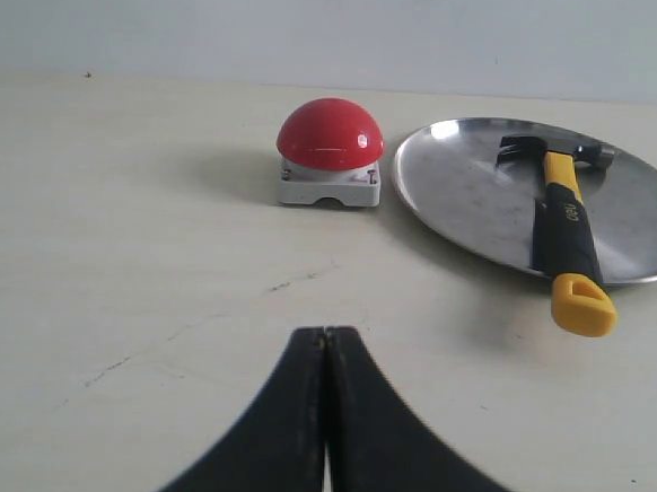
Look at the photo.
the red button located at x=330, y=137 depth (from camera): 434 mm
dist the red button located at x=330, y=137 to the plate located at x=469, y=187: 148 mm
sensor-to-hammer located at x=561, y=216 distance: 410 mm
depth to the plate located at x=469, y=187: 504 mm
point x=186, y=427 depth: 292 mm
